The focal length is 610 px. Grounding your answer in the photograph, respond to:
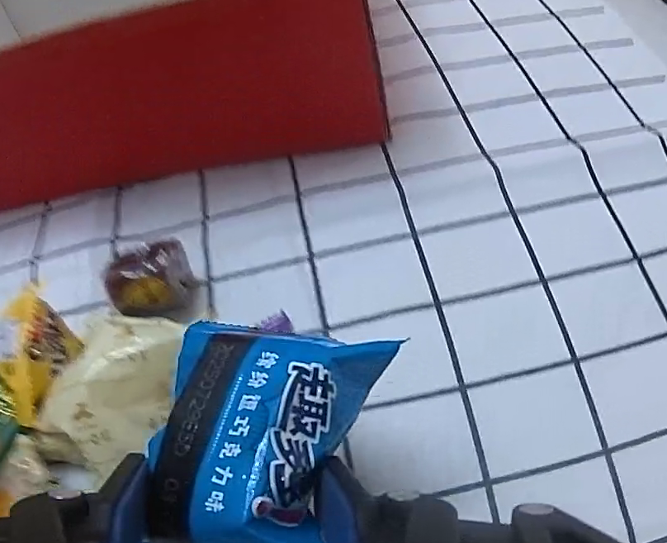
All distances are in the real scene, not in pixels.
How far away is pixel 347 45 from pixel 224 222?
0.344 feet

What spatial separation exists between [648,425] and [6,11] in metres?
0.524

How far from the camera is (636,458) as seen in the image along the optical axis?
0.204 m

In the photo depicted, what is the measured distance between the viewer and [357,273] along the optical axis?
0.271 metres

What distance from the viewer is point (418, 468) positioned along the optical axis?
0.216 m

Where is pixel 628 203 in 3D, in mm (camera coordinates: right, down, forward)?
(144, -34, 273)

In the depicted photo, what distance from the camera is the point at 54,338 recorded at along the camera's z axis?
24.3cm

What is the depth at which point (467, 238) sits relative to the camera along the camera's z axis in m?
0.273

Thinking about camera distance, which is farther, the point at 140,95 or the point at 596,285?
the point at 140,95

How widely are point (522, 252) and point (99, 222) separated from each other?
0.707ft

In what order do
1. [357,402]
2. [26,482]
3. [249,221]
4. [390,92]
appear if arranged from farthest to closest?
[390,92] > [249,221] > [26,482] > [357,402]

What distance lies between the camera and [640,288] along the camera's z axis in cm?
24.5

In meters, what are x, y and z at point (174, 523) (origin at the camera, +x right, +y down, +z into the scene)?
(-0.034, 0.055, 0.122)

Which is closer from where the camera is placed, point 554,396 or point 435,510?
point 435,510

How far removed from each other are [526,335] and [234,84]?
0.170 meters

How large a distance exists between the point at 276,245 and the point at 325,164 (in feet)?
0.184

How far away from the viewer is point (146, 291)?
9.78 inches

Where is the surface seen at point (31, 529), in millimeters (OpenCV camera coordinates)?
(-42, 37, 75)

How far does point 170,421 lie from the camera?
138mm

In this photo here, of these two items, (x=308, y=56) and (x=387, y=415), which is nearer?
(x=387, y=415)

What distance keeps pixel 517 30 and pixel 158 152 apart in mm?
236

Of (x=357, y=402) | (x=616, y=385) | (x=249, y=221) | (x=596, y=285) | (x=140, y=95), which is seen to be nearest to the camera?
(x=357, y=402)

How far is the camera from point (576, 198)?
0.913 ft
